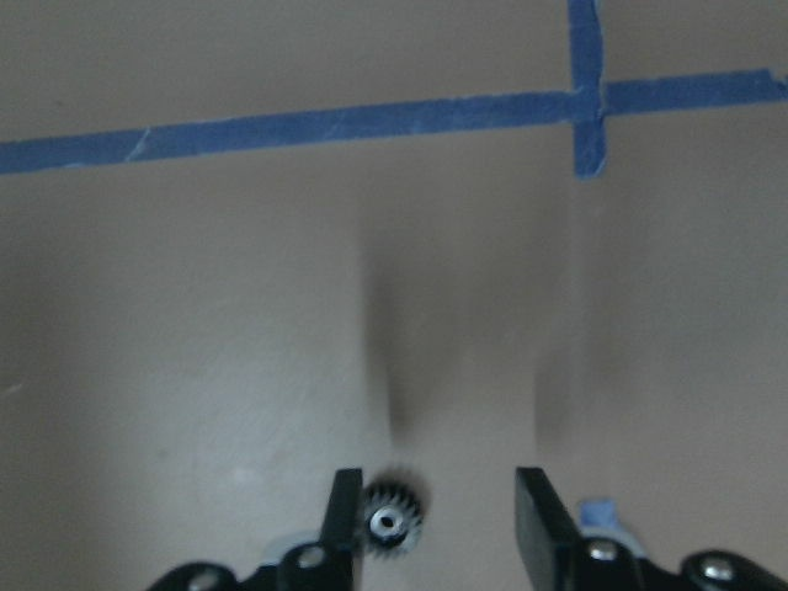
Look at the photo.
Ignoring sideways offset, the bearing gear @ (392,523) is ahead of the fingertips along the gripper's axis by 1 in.
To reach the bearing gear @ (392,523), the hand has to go left.
